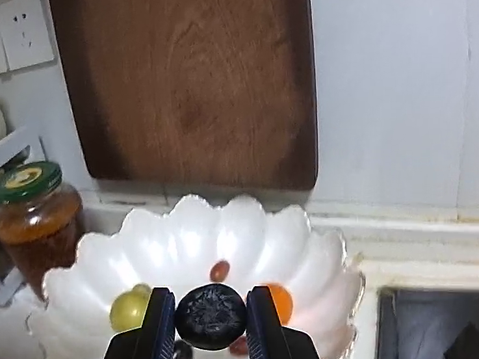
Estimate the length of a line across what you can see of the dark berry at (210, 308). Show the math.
Real size ≈ 2.0 cm
Edges: (210, 283), (210, 349)
Size in the image = 349 - 283 = 66 px
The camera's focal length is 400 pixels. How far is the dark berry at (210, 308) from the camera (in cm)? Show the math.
Distance = focal length · real size / size in the image = 400 · 2.0 / 66 = 12.1 cm
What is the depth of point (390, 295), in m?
0.35
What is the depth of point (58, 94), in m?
0.46
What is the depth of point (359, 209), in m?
0.40
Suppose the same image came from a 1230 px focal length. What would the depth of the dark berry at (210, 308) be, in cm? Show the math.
Distance = focal length · real size / size in the image = 1230 · 2.0 / 66 = 37.3 cm
